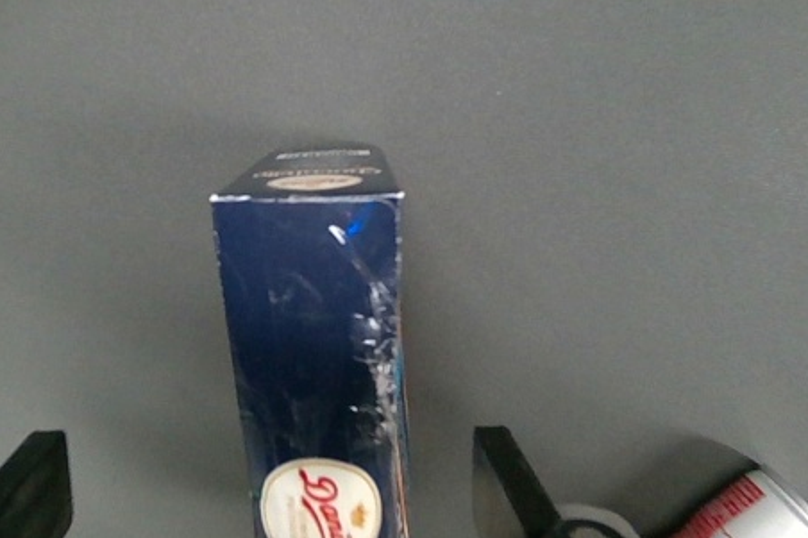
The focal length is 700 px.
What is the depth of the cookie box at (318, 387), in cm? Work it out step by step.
Physical size ~ 3.3 cm
Edges: (238, 391), (402, 384)
Apparent size = sqrt((402 - 238)**2 + (391 - 384)**2) = 164 px
Distance = focal length * physical size / apparent size = 700 * 3.3 / 164 = 14.1 cm
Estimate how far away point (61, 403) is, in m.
0.26
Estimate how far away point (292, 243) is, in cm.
13.0
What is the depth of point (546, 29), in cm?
23.7
